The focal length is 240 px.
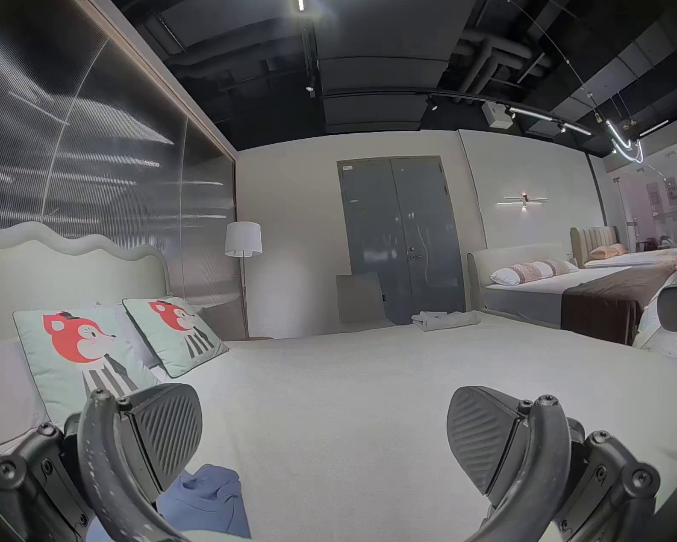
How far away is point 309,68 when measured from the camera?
1.720 m

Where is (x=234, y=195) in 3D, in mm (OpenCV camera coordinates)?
(-1369, -1003, 2930)

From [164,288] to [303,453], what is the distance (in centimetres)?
148.1

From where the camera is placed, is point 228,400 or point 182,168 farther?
point 182,168

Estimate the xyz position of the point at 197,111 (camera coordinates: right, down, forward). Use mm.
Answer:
(-1417, -1639, 1850)

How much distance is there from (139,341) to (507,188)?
14.088 feet

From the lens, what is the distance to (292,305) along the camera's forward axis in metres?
2.839

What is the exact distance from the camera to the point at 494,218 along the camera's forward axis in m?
2.927

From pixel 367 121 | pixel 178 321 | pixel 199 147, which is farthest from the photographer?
pixel 367 121

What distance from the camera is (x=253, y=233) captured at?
2.197 m

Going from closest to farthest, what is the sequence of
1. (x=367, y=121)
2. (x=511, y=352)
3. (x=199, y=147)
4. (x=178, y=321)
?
(x=511, y=352)
(x=178, y=321)
(x=199, y=147)
(x=367, y=121)

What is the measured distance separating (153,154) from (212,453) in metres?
1.940

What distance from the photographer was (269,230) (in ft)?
9.534

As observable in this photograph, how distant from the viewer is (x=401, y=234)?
295.0 cm

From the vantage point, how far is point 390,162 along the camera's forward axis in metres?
2.986

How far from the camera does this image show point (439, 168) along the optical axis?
2.992 metres

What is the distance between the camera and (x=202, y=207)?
2.108 metres

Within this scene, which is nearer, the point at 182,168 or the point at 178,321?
the point at 178,321

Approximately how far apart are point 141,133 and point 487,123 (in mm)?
4521

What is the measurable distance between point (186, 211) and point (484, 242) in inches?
138.32

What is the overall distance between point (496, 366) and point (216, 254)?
2.494 m

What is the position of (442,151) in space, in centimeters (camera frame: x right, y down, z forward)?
(149.1, -169.2, 300.5)

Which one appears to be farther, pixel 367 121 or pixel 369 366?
pixel 367 121
